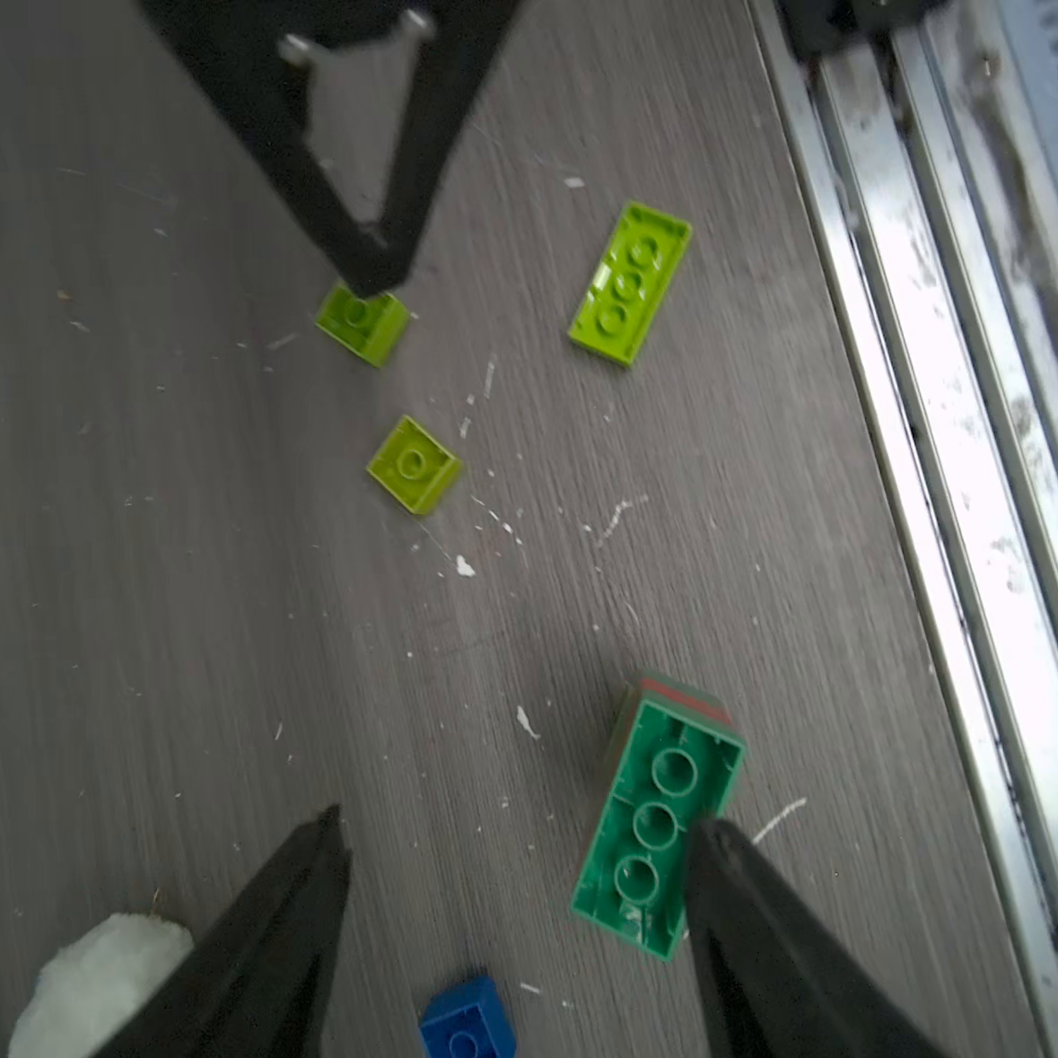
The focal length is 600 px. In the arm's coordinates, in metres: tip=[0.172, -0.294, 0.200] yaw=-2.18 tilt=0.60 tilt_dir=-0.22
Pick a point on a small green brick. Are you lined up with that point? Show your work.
Small green brick: at (651, 237)
Where the gripper would land if lowered vertically: (603, 669)
Gap right in the picture ≈ 0.025 m
Gap up in the picture ≈ 0.183 m
Picture right, in the arm's axes = (cos(yaw), sin(yaw)) = (cos(-2.18), sin(-2.18)) = (-0.572, -0.820)
Picture up, in the arm's axes = (-sin(yaw), cos(yaw)) = (0.820, -0.572)
Move = gap right × picture right + gap up × picture up = 0.025 × (-0.572, -0.820) + 0.183 × (0.820, -0.572) = (0.136, -0.125) m
New position = tip + move = (0.172, -0.294) + (0.136, -0.125) = (0.308, -0.419) m
Length of the move = √(0.136² + (-0.125)²) = 0.185 m
Lined up (within 0.02 m)? 0.185 ≥ 0.02, so no
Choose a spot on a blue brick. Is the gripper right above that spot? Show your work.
Blue brick: at (466, 1029)
Where the gripper would land if lowered vertically: (603, 669)
Gap right in the picture ≈ -0.061 m
Gap up in the picture ≈ -0.146 m
Picture right, in the arm's axes = (cos(yaw), sin(yaw)) = (cos(-2.18), sin(-2.18)) = (-0.572, -0.820)
Picture up, in the arm's axes = (-sin(yaw), cos(yaw)) = (0.820, -0.572)
Move = gap right × picture right + gap up × picture up = -0.061 × (-0.572, -0.820) + (-0.146) × (0.820, -0.572) = (-0.085, 0.134) m
New position = tip + move = (0.172, -0.294) + (-0.085, 0.134) = (0.087, -0.160) m
Length of the move = √((-0.085)² + 0.134²) = 0.159 m
Lined up (within 0.02 m)? 0.159 ≥ 0.02, so no
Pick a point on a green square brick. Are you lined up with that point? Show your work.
Green square brick: at (364, 323)
Where the gripper would land if lowered vertically: (603, 669)
Gap right in the picture ≈ -0.110 m
Gap up in the picture ≈ 0.155 m
Picture right, in the arm's axes = (cos(yaw), sin(yaw)) = (cos(-2.18), sin(-2.18)) = (-0.572, -0.820)
Picture up, in the arm's axes = (-sin(yaw), cos(yaw)) = (0.820, -0.572)
Move = gap right × picture right + gap up × picture up = -0.110 × (-0.572, -0.820) + 0.155 × (0.820, -0.572) = (0.190, 0.002) m
New position = tip + move = (0.172, -0.294) + (0.190, 0.002) = (0.362, -0.292) m
Length of the move = √(0.190² + 0.002²) = 0.190 m
Lined up (within 0.02 m)? 0.190 ≥ 0.02, so no
